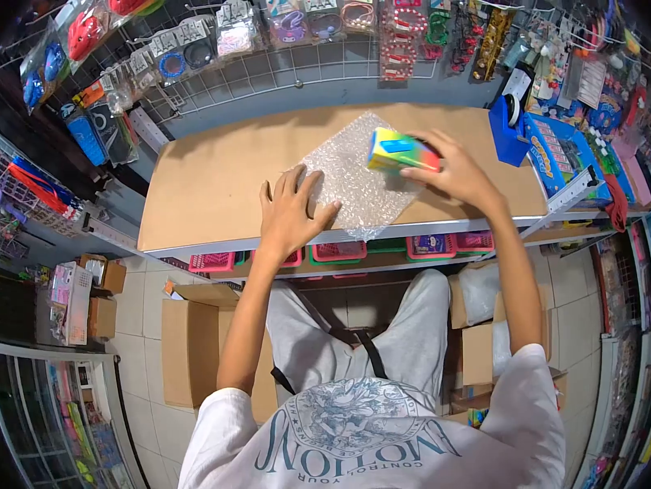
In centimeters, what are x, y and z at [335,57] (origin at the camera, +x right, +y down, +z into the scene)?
(1.8, -37.1, 39.5)

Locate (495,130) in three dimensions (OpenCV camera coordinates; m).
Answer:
(0.386, -0.262, 0.430)

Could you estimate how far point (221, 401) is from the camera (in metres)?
0.276

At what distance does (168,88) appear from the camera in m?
0.398

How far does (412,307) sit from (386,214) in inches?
13.05

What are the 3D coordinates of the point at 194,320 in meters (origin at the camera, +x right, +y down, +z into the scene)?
(-0.520, 0.297, 0.862)

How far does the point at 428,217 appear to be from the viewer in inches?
15.53

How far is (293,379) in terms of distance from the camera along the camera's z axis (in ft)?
1.730

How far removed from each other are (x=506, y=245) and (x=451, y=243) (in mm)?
332

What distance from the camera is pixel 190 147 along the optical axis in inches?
19.78

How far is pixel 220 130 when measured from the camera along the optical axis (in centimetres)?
51.3

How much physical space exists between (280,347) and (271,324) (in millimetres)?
72

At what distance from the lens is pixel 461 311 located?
0.725 m

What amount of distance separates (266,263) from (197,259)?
1.270 ft

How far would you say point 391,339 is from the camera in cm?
56.8

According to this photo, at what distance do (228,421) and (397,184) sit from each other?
1.454ft

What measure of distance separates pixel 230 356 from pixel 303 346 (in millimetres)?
261

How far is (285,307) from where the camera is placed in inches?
25.53
